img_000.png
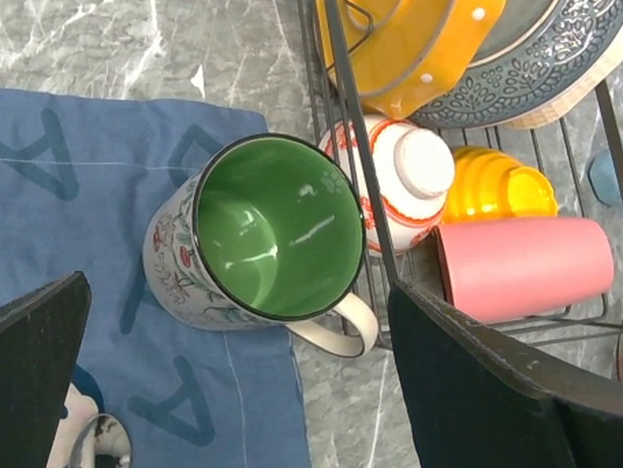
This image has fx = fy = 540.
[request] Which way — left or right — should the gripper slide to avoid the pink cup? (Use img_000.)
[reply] left
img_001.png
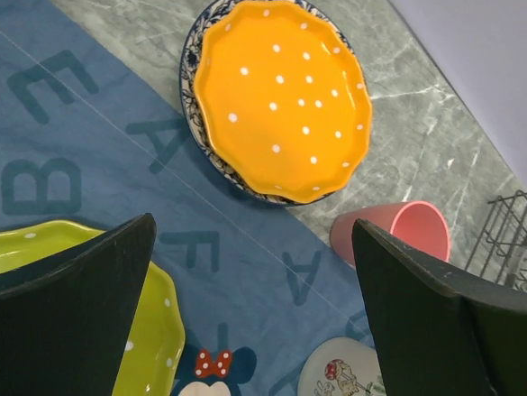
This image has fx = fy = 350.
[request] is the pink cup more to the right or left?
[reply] right
